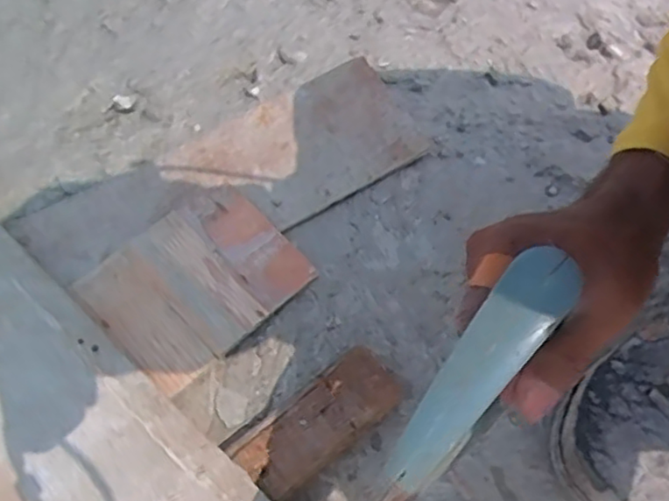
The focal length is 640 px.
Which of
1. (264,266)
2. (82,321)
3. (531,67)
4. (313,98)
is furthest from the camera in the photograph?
(531,67)

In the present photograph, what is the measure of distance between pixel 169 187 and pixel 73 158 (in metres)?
0.102

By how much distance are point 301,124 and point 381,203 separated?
108 mm

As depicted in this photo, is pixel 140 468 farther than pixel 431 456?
Yes

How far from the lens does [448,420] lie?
0.262 metres

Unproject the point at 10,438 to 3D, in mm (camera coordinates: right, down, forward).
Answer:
(-212, 123, 417)

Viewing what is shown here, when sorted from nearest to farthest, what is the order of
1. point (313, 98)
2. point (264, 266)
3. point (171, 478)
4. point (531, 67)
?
point (171, 478)
point (264, 266)
point (313, 98)
point (531, 67)

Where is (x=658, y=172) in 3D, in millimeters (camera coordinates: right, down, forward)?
(172, -42, 339)

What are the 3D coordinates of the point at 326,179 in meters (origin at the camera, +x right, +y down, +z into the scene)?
(-0.008, -0.066, 0.587)

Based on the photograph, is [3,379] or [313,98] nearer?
[3,379]

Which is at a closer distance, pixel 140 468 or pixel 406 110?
pixel 140 468

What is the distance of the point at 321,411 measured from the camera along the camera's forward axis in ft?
1.458

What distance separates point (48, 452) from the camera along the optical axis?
0.415 metres

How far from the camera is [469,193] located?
596 millimetres

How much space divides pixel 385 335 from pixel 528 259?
25.3 centimetres

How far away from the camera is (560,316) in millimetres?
265

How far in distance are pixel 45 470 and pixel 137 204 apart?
0.237 m

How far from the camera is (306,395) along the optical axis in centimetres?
44.9

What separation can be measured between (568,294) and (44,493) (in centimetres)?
34.0

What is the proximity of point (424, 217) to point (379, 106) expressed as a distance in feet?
0.397

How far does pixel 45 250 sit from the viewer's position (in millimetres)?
524

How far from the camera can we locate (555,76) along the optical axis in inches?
26.73

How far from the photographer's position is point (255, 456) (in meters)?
0.428
